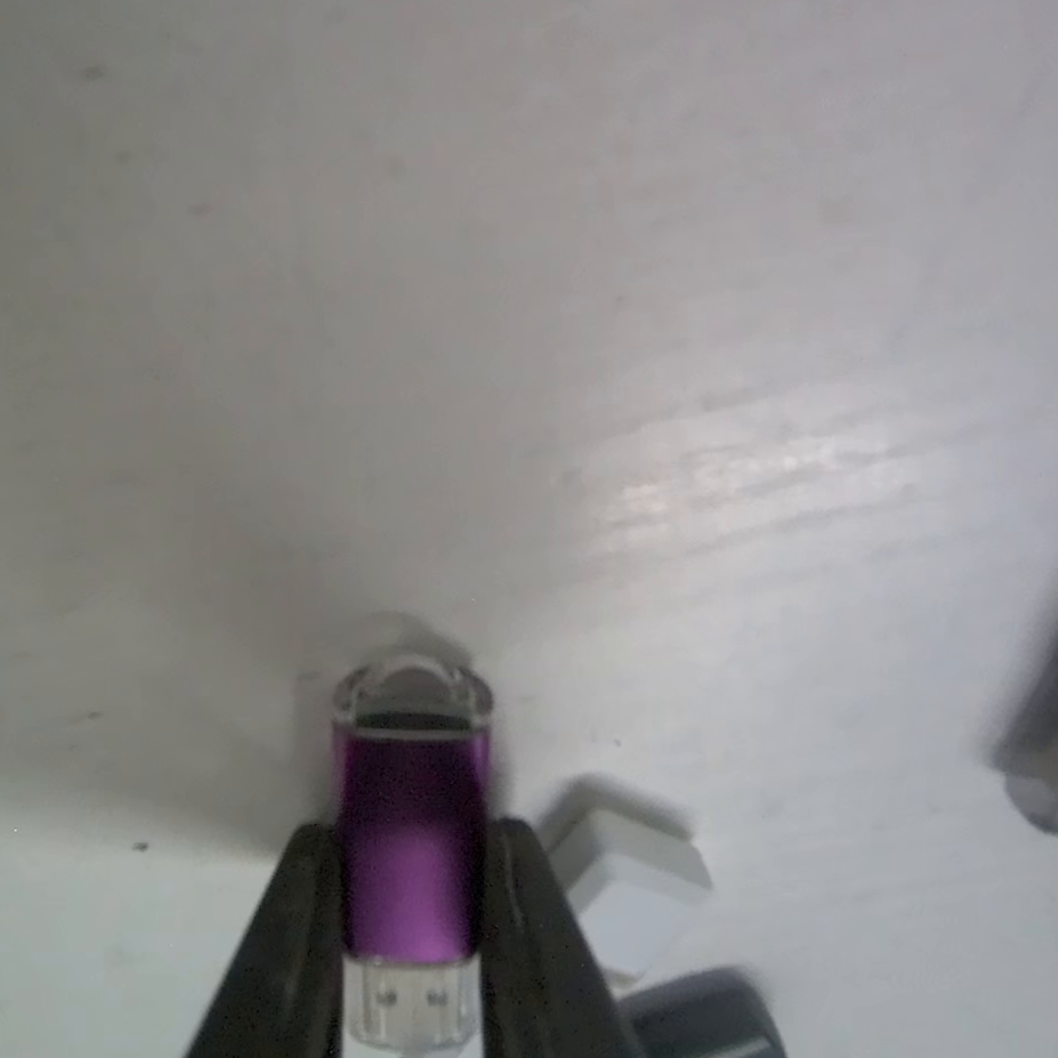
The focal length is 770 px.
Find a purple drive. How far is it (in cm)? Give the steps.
Position in the image: (413, 704)
Endpoints: (397, 1049), (415, 653)
Size in the image = √((415 - 397)² + (1049 - 653)²) = 396 px
Actual size ≈ 4.5 cm
Depth = focal length × actual size / size in the image = 770 × 4.5 / 396 = 8.8 cm
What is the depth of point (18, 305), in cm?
6.8
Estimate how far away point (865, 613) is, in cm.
8.4
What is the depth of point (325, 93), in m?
0.061
